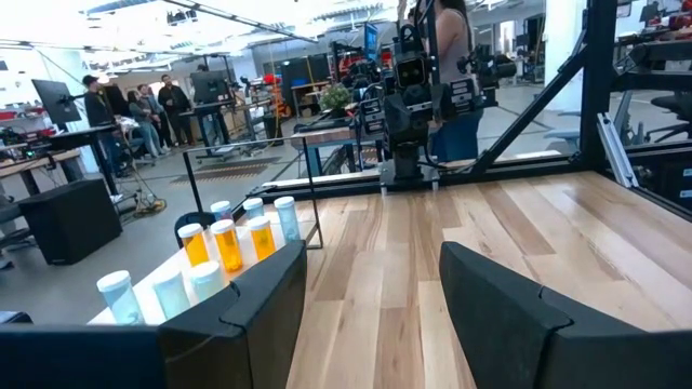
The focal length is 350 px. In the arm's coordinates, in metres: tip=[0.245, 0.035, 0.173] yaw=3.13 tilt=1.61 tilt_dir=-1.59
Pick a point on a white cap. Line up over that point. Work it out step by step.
White cap: at (114, 280)
Going straight down, the gripper lands: below the picture
Offset right in the picture ≈ -0.251 m
Offset up in the picture ≈ 0.194 m
Picture right, in the arm's axes = (cos(yaw), sin(yaw)) = (cos(3.13), sin(3.13)) = (-1.000, 0.012)
Picture up, in the arm's axes = (-sin(yaw), cos(yaw)) = (-0.012, -1.000)
Move = offset right × picture right + offset up × picture up = -0.251 × (-1.000, 0.012) + 0.194 × (-0.012, -1.000) = (0.249, -0.197) m
Goal = tip + move = (0.245, 0.035) + (0.249, -0.197) = (0.494, -0.162) m
Distance to move = √(0.249² + (-0.197)²) = 0.318 m
Lined up to begin with (within 0.02 m)? 0.318 ≥ 0.02, so no
